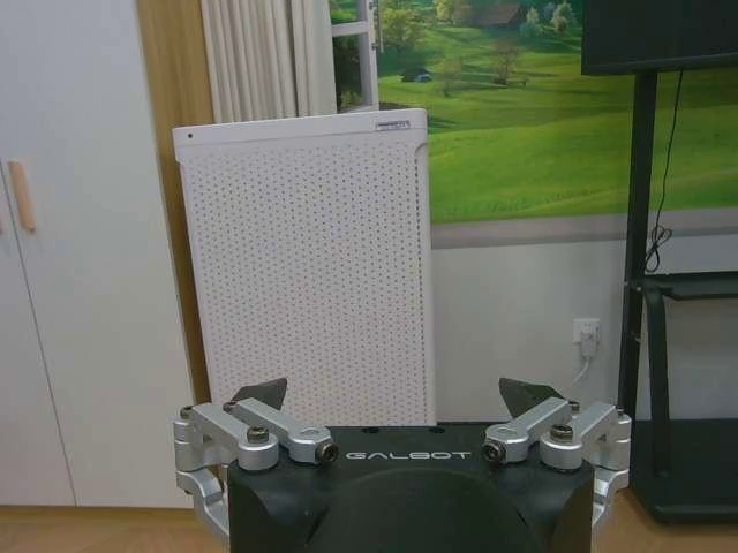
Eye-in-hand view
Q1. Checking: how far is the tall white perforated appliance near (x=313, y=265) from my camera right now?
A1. about 101.0 centimetres

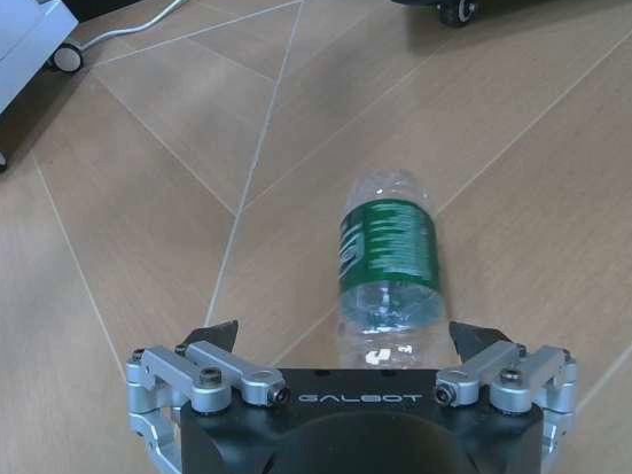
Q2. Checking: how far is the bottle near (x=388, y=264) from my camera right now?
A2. about 24.3 centimetres

